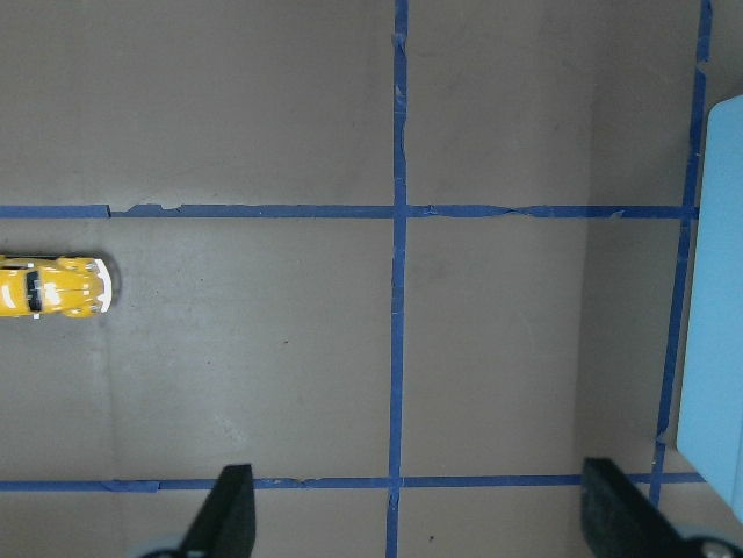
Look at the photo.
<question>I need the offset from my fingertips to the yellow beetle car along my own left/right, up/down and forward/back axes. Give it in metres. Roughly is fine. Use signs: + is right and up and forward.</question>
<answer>-0.27, 0.03, 0.25</answer>
